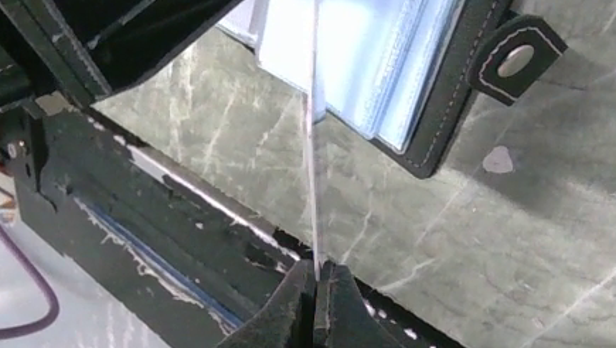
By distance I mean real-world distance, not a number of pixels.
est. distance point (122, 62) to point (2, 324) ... 0.533 meters
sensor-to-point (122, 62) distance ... 0.183 meters
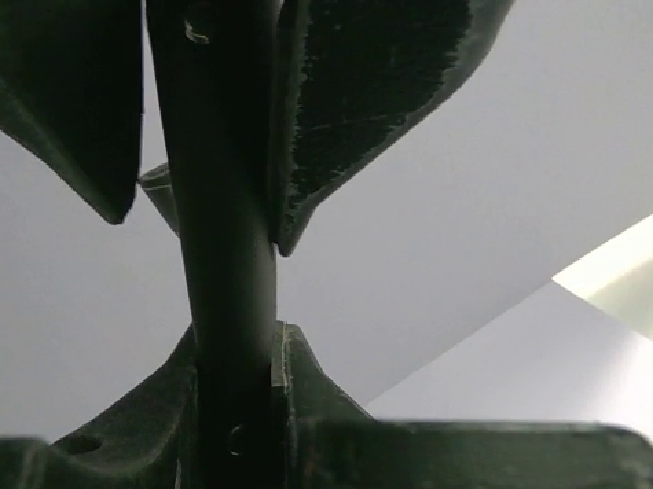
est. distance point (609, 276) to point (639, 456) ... 1.052 meters
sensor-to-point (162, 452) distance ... 0.065 meters
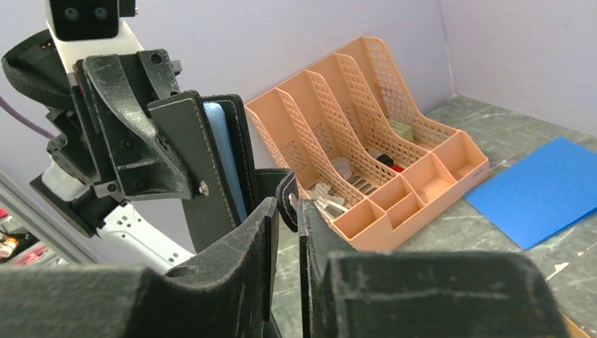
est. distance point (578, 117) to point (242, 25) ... 0.703 meters
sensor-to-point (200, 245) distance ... 0.225 meters
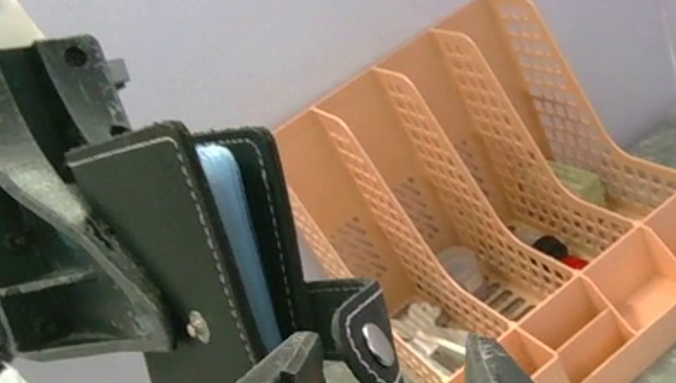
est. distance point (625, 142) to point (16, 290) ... 0.890 meters
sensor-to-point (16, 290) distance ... 0.249 meters
